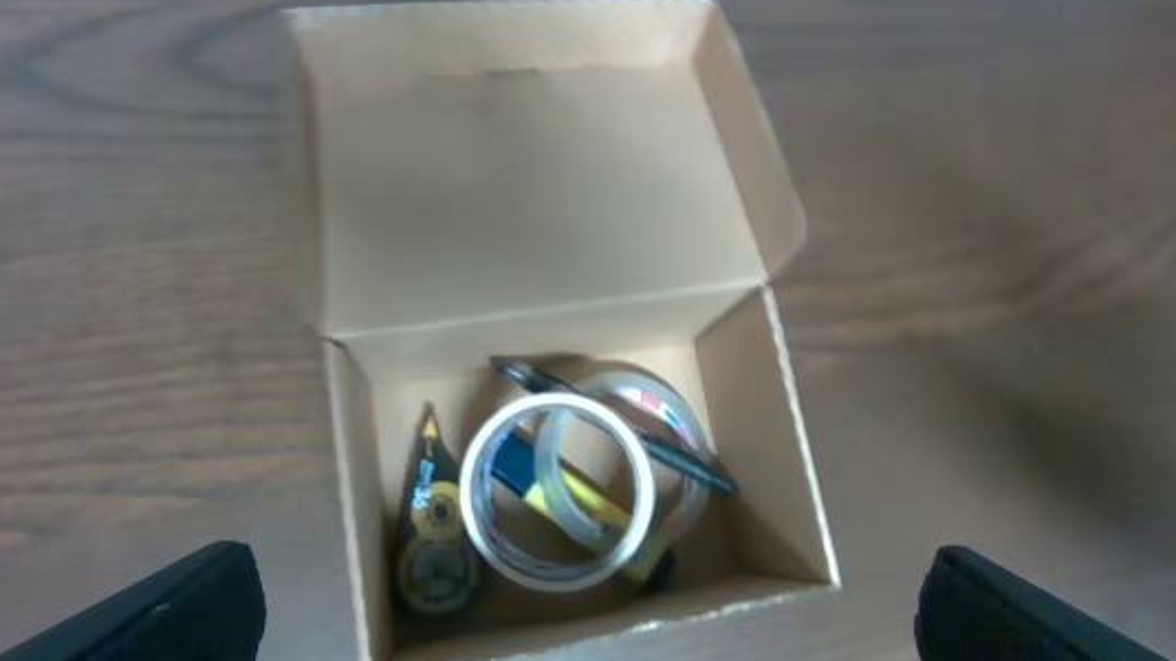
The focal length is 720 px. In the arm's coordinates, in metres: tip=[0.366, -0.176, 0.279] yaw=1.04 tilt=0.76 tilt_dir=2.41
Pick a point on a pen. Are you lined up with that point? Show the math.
Pen: pixel (531, 377)
Spot straight below the gripper: (481, 555)
Offset right in the picture ≈ 0.021 m
Offset up in the picture ≈ 0.085 m
Picture right, in the arm's axes = (cos(yaw), sin(yaw)) = (cos(1.04), sin(1.04)) = (0.506, 0.862)
Picture up, in the arm's axes = (-sin(yaw), cos(yaw)) = (-0.862, 0.506)
Move = offset right × picture right + offset up × picture up = 0.021 × (0.506, 0.862) + 0.085 × (-0.862, 0.506) = (-0.063, 0.061) m
Target = tip + move = (0.366, -0.176) + (-0.063, 0.061) = (0.303, -0.115) m
Distance to move = √((-0.063)² + 0.061²) = 0.088 m
Lined up (within 0.02 m)? 0.088 ≥ 0.02, so no
